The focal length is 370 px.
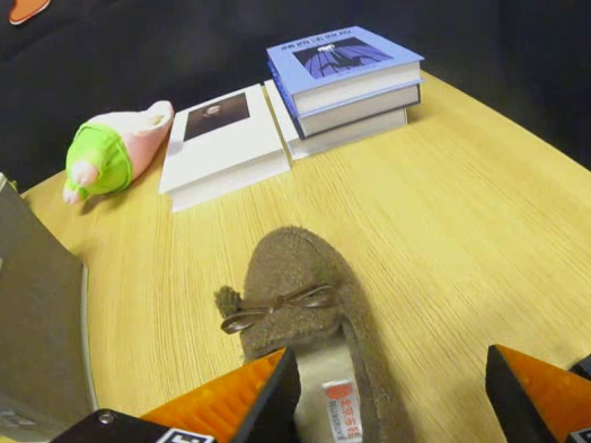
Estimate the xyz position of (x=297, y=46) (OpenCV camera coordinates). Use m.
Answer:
(-0.012, -0.313, 0.526)

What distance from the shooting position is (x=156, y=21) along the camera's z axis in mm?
630

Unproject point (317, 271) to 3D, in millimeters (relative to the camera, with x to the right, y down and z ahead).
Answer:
(13, 36, 234)

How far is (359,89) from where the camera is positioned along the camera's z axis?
0.390 metres

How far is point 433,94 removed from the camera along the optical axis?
50.5cm

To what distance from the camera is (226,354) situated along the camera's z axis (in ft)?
0.918

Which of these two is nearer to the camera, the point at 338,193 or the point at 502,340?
the point at 502,340

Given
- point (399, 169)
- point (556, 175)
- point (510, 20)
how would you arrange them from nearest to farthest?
1. point (556, 175)
2. point (399, 169)
3. point (510, 20)

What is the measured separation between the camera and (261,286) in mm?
237

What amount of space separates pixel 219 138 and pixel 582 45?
0.705m

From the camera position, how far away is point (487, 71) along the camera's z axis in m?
0.788

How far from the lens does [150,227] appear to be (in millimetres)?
443

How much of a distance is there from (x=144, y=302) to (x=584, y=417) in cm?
36.7

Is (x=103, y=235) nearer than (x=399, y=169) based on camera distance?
No

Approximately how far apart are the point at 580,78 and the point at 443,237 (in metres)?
0.604

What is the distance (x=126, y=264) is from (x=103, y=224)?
123mm

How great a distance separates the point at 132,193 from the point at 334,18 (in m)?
0.590

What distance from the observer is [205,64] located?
0.726 m

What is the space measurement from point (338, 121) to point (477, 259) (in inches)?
9.81

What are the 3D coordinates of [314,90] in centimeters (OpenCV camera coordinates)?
(1.4, -16.1, 37.9)

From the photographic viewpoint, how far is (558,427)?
6.5 centimetres

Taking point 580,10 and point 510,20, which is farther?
point 510,20

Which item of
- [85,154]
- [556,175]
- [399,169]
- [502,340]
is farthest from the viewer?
[85,154]
